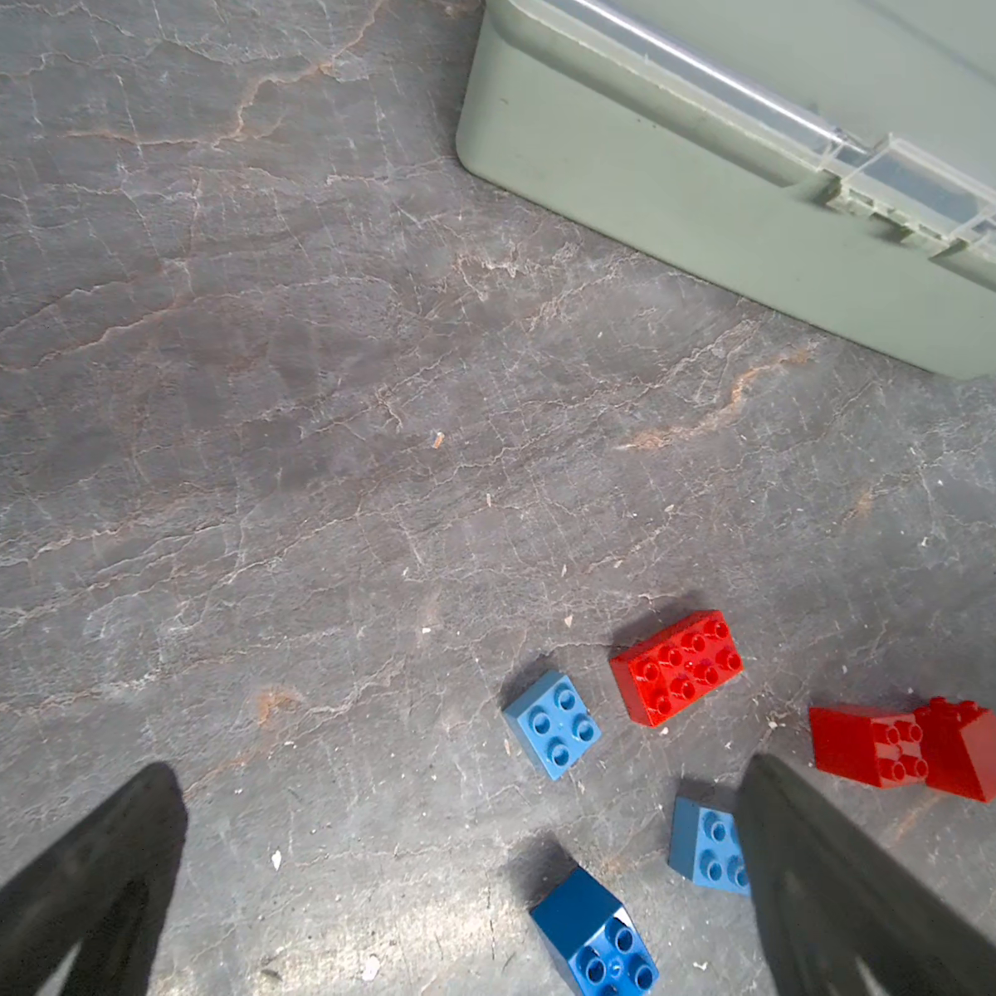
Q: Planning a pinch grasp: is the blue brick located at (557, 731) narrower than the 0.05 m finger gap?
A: yes
